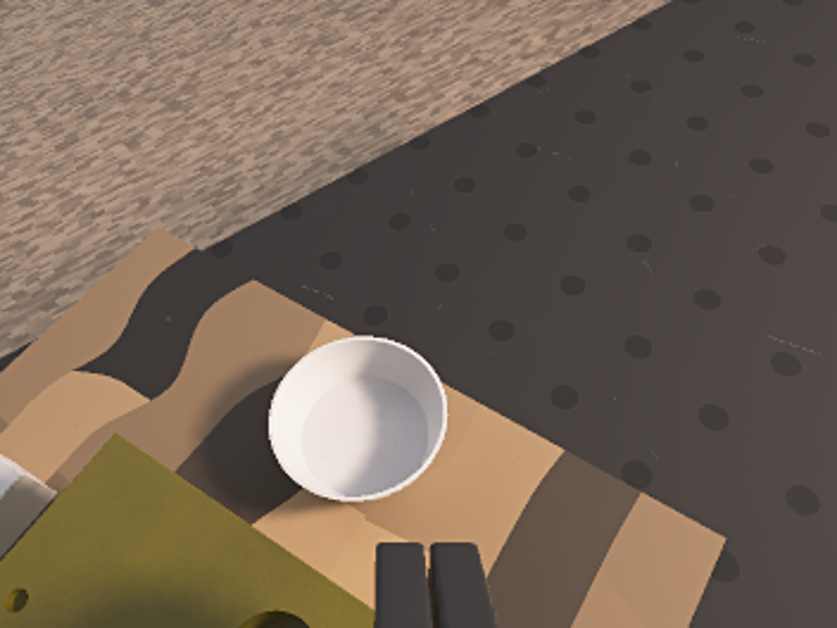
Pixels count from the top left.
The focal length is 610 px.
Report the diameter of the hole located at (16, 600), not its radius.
6 mm
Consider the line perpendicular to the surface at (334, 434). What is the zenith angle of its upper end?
0 deg
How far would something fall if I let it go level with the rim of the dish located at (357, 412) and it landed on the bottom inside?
20 mm
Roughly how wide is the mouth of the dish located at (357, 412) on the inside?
66 mm
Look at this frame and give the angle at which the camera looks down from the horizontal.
55 deg
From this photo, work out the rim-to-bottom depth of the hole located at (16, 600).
3 mm
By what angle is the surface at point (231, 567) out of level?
0 deg
